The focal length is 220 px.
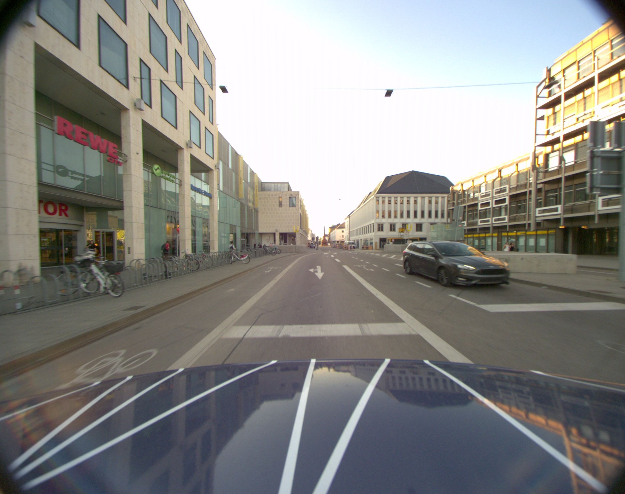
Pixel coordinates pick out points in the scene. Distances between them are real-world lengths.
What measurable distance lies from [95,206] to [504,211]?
1814 inches

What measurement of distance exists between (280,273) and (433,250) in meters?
7.36

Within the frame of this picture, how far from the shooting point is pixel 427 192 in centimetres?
5239

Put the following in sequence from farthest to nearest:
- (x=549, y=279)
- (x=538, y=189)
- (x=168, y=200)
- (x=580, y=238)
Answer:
(x=538, y=189) > (x=580, y=238) > (x=168, y=200) > (x=549, y=279)

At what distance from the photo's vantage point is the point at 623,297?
542cm

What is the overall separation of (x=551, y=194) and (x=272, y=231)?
45.9m

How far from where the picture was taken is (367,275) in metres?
10.3

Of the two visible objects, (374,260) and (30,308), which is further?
(374,260)

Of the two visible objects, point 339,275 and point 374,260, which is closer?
point 339,275

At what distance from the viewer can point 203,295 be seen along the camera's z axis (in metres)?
7.33

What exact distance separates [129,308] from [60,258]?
59.4ft

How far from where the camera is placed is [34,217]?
8224 mm

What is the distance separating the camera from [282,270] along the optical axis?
13441 mm

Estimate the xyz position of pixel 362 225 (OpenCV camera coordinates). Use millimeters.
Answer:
(14894, -7385, 67357)

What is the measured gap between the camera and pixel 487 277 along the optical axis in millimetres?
6132

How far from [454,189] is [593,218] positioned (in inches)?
921

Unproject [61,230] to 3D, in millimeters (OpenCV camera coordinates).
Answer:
(-15913, -1188, 13847)

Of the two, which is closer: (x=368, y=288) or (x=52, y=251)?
(x=368, y=288)

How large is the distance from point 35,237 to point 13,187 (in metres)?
1.80

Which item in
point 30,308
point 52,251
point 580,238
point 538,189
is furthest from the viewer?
point 538,189

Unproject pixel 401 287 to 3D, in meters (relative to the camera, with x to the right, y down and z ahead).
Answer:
(3.06, 1.31, 7.68)

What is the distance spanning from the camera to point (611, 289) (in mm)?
6474

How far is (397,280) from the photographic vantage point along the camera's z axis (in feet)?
29.5
